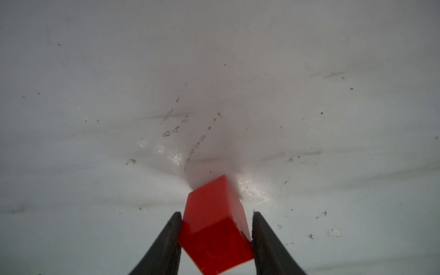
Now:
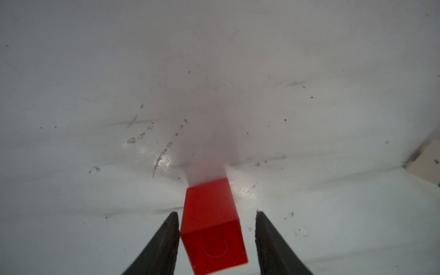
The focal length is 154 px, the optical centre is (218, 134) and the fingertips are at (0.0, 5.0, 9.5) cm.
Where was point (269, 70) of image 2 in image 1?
[308, 61]
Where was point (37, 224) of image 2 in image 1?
[76, 212]
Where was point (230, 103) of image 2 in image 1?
[265, 95]
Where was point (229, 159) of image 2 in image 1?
[261, 154]
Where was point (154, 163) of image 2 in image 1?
[187, 156]
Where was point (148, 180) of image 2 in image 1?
[180, 173]
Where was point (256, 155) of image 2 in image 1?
[289, 150]
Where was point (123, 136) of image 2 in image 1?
[158, 129]
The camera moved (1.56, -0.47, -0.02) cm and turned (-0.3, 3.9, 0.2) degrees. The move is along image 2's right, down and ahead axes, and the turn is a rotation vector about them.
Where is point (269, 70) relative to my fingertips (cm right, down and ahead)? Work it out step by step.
Match in image 1: (308, 61)
Lens distortion: small
Corrected for the turn = (308, 61) rotated by (0.3, -3.9, -0.2) degrees = (294, 62)
Disparity in x = 294 - 269 = 25 px
Pixels from centre = 294 - 218 = 76 px
Depth = (focal length · move right - pixels from centre · move ahead) / disparity = (154 · 1.56 - 76 · (-0.02)) / 25 = (240.24 - (-1.52)) / 25 = 241.76 / 25 = 9.7 cm
Right of the camera ≈ 3.2 cm
Down from the camera ≈ -3.7 cm
From the fingertips = (right, down, depth) - fingertips = (3.2, -3.7, 9.7) - (0.0, 5.0, 9.5) = (3.2, -8.7, 0.2) cm
Between the fingers? no
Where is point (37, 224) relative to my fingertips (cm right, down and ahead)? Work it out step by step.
Match in image 1: (76, 212)
Lens distortion: small
Corrected for the turn = (76, 212) rotated by (0.3, -3.9, -0.2) degrees = (56, 217)
Disparity in x = 56 - 37 = 19 px
Pixels from centre = 56 - 218 = -162 px
Depth = (focal length · move right - pixels from centre · move ahead) / disparity = (154 · 1.56 - (-162) · (-0.02)) / 19 = (240.24 - 3.24) / 19 = 237 / 19 = 12.5 cm
Right of the camera ≈ -14.7 cm
Down from the camera ≈ 6.9 cm
From the fingertips = (right, down, depth) - fingertips = (-14.7, 6.9, 12.5) - (0.0, 5.0, 9.5) = (-14.7, 1.9, 3.0) cm
Between the fingers? no
